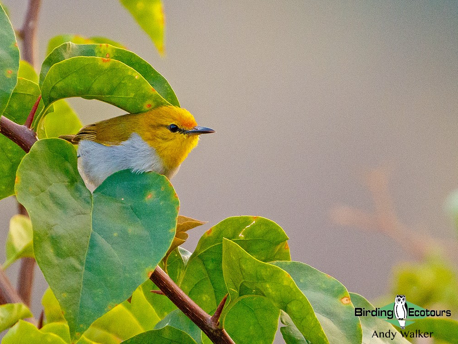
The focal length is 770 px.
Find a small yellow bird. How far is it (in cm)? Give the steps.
Location: (136, 142)
Edge pixels: (78, 154), (213, 130)
Span in the image = √((213 - 78)² + (154 - 130)²) = 137 px
Real span ≈ 6.8 cm
Depth = focal length · real span / span in the image = 770 · 6.8 / 137 = 38.2 cm
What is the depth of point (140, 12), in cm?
38.0
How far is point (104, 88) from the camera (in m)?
0.259
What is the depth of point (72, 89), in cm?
25.6
